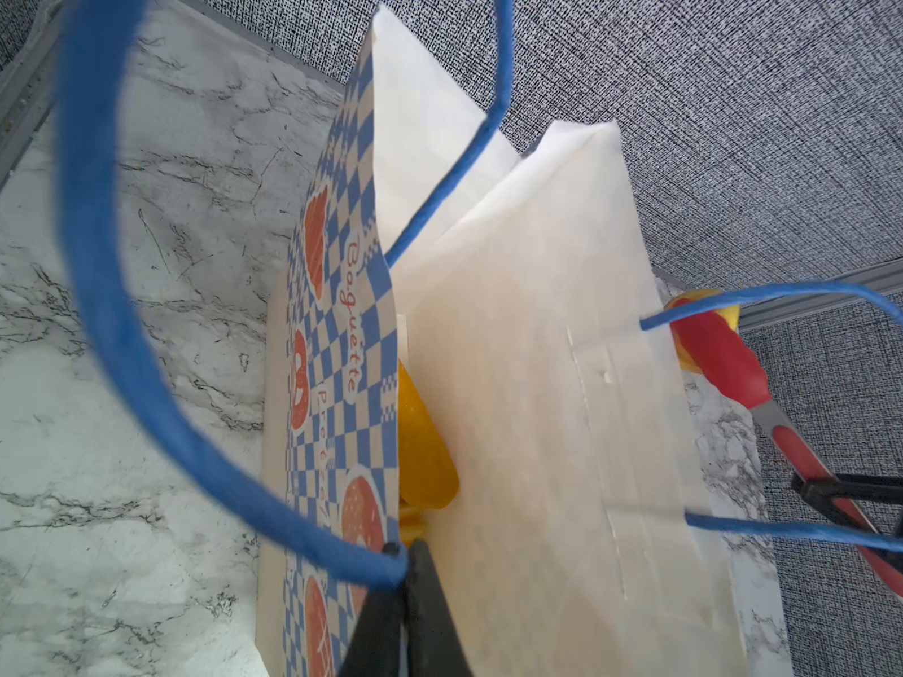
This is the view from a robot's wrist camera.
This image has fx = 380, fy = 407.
Distance from the claw tips to the paper bag at pixel 585,586 is estimated at twelve centimetres.
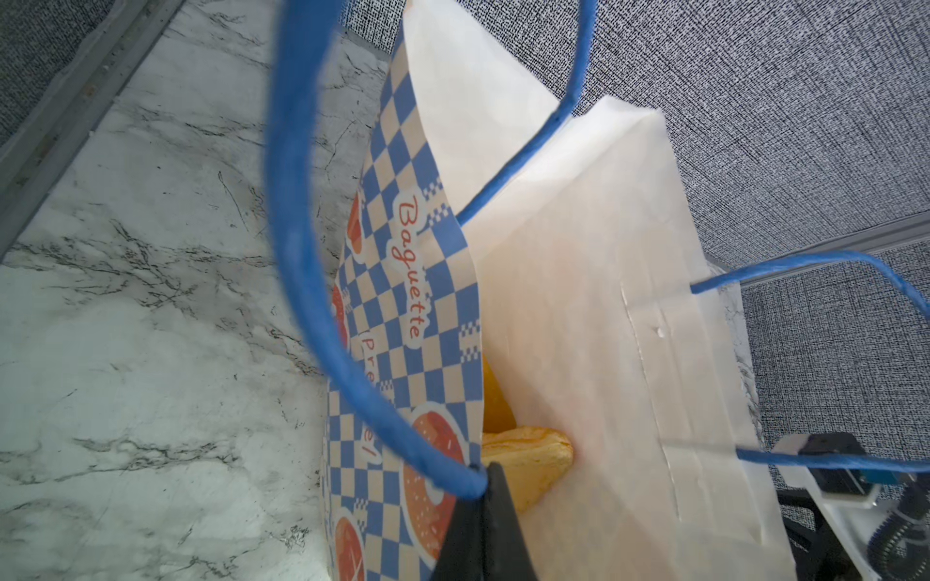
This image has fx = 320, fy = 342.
Distance from the claw tips to the paper bag at pixel 608,352 is estimated at thirteen centimetres.
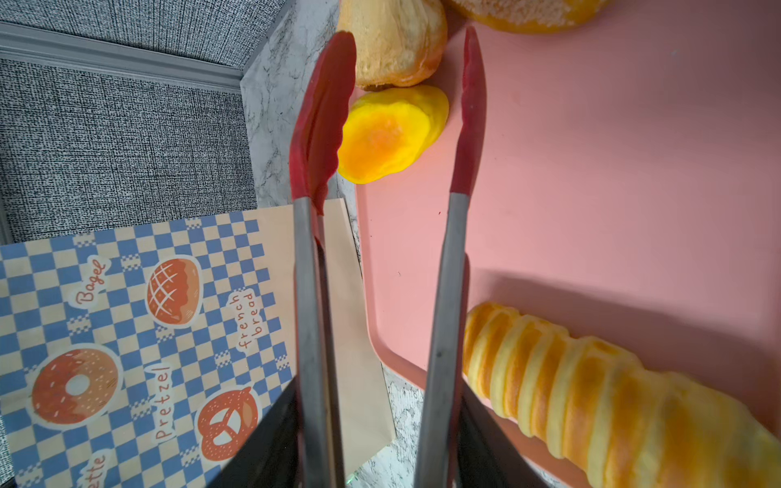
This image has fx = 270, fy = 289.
Distance from the claw tips to the pink tray at pixel 625,238 is estimated at fourteen centimetres.
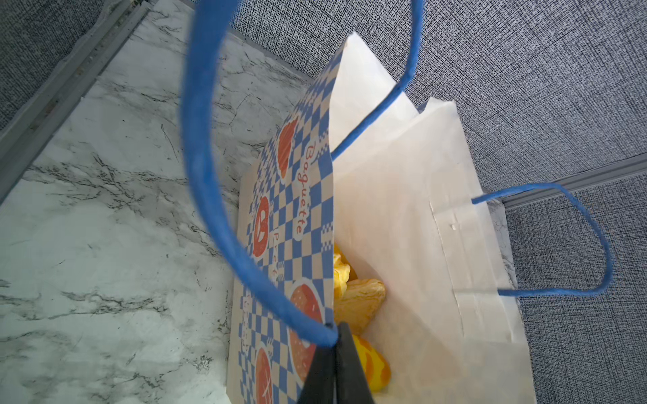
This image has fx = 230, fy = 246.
Distance from the claw tips to the paper bag at pixel 409,230 is estimated at sixteen centimetres.
